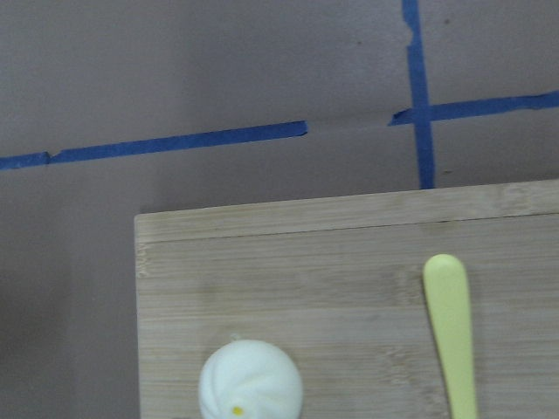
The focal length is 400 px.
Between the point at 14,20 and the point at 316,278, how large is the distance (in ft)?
1.017

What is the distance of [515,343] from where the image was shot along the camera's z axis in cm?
21.5

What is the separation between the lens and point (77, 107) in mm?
300

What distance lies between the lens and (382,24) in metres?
0.260

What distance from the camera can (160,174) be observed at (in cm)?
28.2

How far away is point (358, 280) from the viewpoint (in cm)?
23.5

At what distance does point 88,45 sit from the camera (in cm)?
30.2

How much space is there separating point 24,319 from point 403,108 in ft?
1.000

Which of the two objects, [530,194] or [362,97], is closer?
[530,194]

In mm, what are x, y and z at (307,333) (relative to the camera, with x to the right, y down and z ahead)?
(16, 74, 239)

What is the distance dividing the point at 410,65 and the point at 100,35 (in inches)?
8.83

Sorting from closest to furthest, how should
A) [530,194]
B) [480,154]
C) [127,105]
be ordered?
[530,194] → [480,154] → [127,105]

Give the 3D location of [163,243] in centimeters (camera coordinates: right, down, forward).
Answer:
(-7.6, 2.3, 26.3)

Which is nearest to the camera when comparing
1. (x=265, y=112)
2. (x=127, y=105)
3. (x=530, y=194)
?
(x=530, y=194)

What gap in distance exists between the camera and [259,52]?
0.901 feet

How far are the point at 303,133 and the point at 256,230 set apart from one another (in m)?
0.071

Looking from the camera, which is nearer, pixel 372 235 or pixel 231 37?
pixel 372 235

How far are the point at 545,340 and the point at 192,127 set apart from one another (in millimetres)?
247

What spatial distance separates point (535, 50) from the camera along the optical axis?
0.240 m

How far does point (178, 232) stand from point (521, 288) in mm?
202

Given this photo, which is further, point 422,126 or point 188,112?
point 188,112

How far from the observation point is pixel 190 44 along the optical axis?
0.285 m

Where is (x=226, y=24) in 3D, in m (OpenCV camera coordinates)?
(-0.038, -0.128, 0.281)
